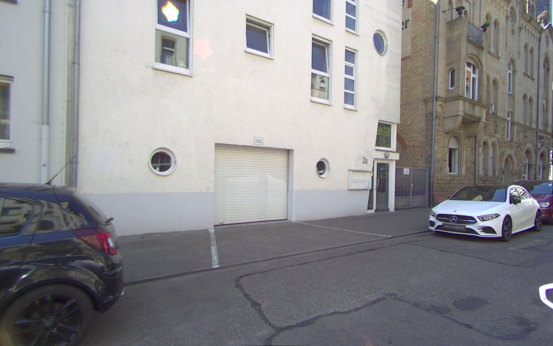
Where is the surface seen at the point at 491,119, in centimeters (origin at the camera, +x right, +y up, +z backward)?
(1368, 342, -1823)

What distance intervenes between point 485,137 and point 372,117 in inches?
435

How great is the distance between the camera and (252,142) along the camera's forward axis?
27.9ft

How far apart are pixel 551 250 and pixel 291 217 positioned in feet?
20.7

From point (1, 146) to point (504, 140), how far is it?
25.1 meters

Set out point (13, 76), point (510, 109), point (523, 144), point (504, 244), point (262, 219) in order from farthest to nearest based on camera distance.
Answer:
1. point (523, 144)
2. point (510, 109)
3. point (262, 219)
4. point (504, 244)
5. point (13, 76)

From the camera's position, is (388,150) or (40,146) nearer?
(40,146)

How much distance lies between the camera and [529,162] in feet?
73.5

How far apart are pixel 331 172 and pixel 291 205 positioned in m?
2.08

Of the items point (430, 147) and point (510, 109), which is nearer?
point (430, 147)

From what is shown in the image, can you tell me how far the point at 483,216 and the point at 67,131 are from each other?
10.00 metres

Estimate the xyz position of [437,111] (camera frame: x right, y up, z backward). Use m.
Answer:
(8.16, 3.13, -14.53)

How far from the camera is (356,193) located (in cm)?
1108

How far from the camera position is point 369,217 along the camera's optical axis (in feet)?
33.4

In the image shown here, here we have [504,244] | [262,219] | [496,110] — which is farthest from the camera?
[496,110]

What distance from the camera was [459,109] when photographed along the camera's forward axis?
1420cm

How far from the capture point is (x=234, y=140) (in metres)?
8.20

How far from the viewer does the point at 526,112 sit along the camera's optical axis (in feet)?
73.1

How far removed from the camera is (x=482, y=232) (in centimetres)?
712

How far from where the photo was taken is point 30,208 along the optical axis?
246cm

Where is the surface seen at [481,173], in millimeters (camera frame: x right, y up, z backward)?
(12666, 107, -17677)

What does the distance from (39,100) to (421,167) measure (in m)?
15.1

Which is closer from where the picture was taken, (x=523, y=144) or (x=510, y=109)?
(x=510, y=109)
